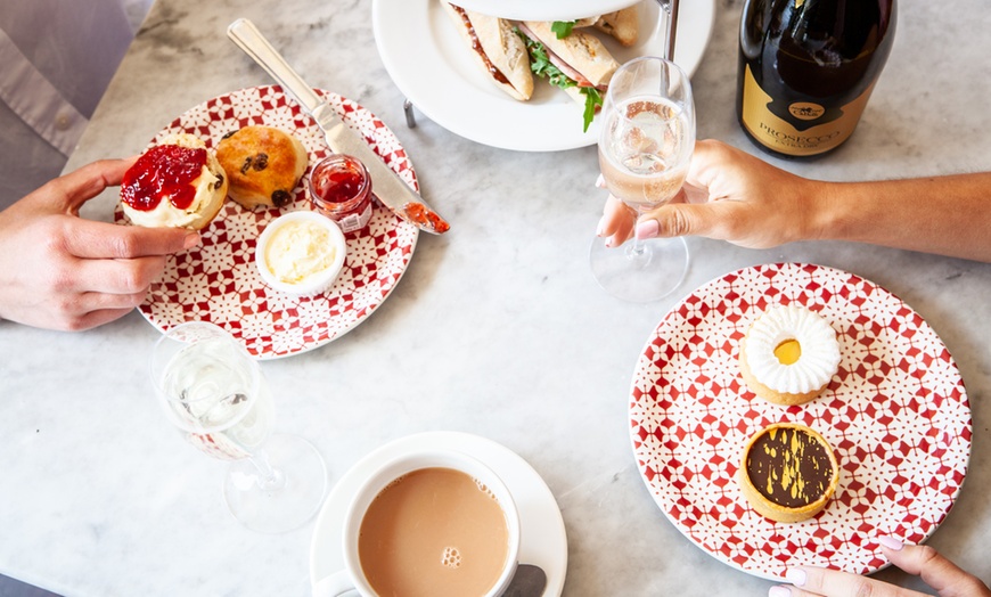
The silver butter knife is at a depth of 92.1 cm.
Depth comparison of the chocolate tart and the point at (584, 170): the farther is the point at (584, 170).
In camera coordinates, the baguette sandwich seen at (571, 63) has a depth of 90.8 cm.
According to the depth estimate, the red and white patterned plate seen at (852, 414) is 80.7 cm from the camera.
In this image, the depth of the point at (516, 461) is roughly 80.7 cm.
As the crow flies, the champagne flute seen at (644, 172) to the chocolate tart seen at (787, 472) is 20.1 cm.
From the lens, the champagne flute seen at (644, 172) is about 79.1 cm away.
